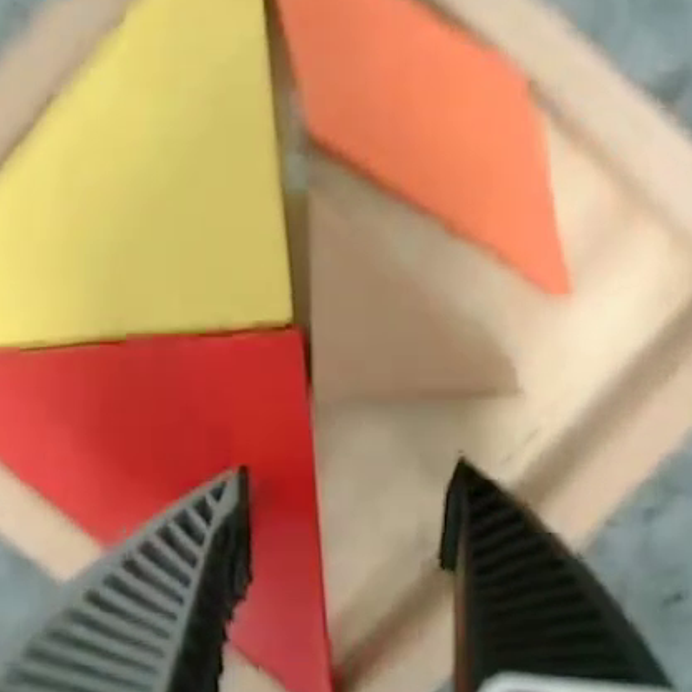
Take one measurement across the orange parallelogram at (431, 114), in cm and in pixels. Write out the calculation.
Physical span ≈ 2.5 cm
Endpoints: (385, 187), (478, 42)
Apparent span = √((478 − 385)² + (187 − 42)²) = 172 px
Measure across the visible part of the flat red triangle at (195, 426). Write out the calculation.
Physical span ≈ 4.7 cm
Endpoints: (103, 543), (271, 331)
Apparent span = √((271 − 103)² + (543 − 331)²) = 270 px
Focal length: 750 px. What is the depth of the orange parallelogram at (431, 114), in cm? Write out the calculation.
Distance from the camera = focal length × physical span / apparent span = 750 × 2.5 / 172 = 10.9 cm
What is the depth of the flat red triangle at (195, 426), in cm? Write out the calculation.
Distance from the camera = focal length × physical span / apparent span = 750 × 4.7 / 270 = 13.1 cm
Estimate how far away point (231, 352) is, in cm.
12.2
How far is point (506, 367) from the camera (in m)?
0.128
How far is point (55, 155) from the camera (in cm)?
11.7
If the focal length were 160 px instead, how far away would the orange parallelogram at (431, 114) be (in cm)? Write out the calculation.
Distance from the camera = focal length × physical span / apparent span = 160 × 2.5 / 172 = 2.3 cm
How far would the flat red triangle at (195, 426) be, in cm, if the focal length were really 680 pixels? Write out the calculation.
Distance from the camera = focal length × physical span / apparent span = 680 × 4.7 / 270 = 11.8 cm
